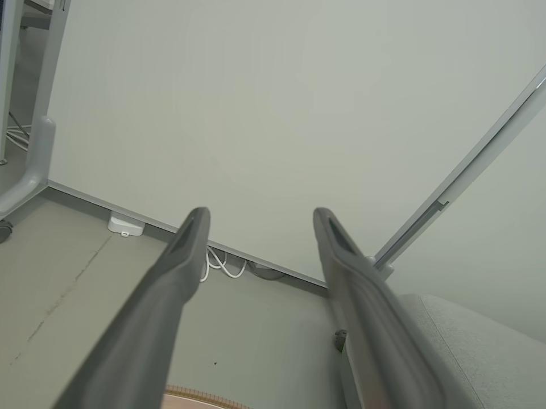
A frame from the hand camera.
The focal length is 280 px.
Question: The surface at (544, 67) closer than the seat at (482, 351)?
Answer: No.

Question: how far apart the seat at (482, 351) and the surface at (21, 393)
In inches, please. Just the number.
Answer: 31.7

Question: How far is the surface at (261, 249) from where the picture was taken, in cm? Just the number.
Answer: 85.8

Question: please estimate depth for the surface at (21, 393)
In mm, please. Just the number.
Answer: 428

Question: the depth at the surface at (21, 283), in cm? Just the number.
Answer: 55.5

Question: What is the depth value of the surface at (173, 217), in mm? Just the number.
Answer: 782

